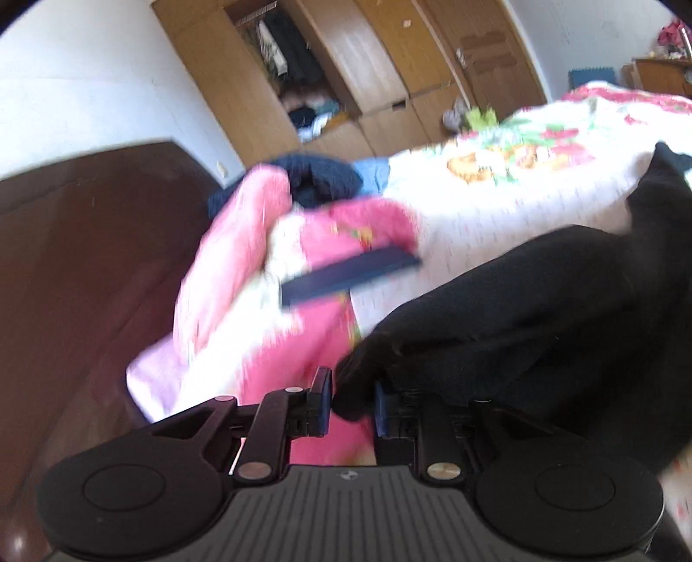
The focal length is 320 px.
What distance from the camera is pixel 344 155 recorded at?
2.085 meters

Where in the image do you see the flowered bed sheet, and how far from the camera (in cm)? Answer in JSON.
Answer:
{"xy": [498, 208], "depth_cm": 47.8}

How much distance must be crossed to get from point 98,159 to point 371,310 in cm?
82.2

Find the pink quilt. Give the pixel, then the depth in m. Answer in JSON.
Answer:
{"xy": [225, 268], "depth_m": 0.473}

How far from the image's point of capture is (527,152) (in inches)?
24.23

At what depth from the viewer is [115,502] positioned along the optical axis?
1.57 inches

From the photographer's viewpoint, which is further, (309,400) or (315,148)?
(315,148)

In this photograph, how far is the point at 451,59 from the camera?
6.977 feet

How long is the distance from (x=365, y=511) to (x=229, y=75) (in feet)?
8.036

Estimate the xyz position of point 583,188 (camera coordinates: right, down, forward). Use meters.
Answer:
(0.376, -0.177, 0.387)

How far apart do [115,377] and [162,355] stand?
0.095 metres

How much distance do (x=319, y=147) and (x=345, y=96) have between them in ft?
1.350

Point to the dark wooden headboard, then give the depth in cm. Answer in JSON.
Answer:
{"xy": [78, 260], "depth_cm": 43.3}

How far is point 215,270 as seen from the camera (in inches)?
18.15

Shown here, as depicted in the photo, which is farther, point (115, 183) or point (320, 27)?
point (320, 27)

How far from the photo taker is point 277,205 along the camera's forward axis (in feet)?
2.306

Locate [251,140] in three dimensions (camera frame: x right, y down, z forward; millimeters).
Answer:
(-670, -1114, 1984)

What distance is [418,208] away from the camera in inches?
22.94

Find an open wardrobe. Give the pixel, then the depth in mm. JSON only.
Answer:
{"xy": [346, 74], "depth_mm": 1750}

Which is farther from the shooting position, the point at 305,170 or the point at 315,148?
the point at 315,148

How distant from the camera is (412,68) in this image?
5.794 feet
